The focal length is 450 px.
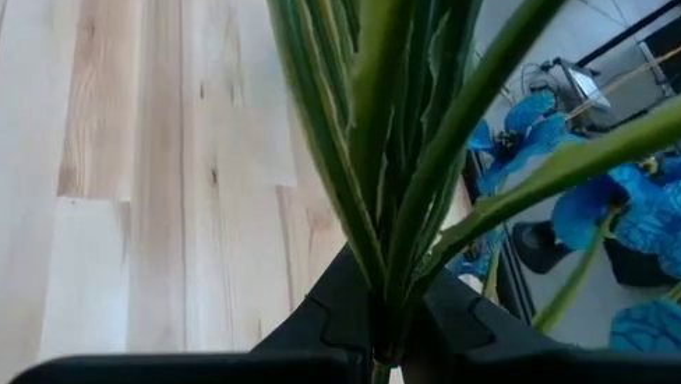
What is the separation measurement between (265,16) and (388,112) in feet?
1.37

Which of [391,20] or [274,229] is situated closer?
[391,20]

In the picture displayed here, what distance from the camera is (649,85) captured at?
9.914ft

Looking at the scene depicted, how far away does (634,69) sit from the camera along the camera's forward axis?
122.79 inches

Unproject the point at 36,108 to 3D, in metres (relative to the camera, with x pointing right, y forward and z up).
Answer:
(-0.198, 0.288, 0.054)

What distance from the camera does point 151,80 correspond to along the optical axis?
1.133 ft

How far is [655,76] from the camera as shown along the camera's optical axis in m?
2.96

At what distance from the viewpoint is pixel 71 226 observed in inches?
10.71

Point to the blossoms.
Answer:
[666,229]

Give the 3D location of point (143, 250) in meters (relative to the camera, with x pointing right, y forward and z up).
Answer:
(-0.128, 0.291, -0.038)

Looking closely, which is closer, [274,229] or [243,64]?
[274,229]

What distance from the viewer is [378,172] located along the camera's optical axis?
81mm

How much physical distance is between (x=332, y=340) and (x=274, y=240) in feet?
0.97

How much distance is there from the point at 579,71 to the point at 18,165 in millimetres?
3589

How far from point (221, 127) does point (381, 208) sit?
1.000 ft

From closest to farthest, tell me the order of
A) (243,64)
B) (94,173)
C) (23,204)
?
(23,204)
(94,173)
(243,64)

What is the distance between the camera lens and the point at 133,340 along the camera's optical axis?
0.27 m

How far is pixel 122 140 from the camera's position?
0.31m
